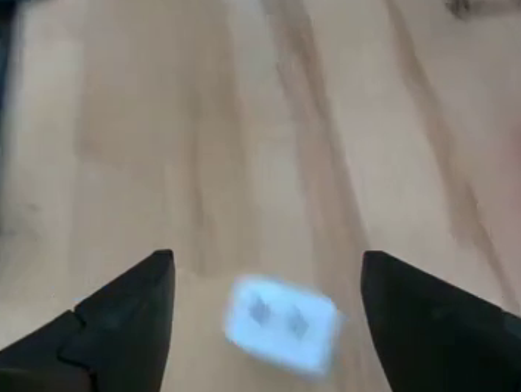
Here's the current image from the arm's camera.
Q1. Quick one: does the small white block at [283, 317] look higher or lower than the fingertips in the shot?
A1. lower

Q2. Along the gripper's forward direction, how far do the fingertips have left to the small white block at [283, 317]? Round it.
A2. approx. 3 centimeters

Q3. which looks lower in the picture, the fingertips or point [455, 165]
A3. the fingertips

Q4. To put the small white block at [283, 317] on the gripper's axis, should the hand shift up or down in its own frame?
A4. down

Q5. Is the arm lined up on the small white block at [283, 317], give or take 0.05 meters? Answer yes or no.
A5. yes

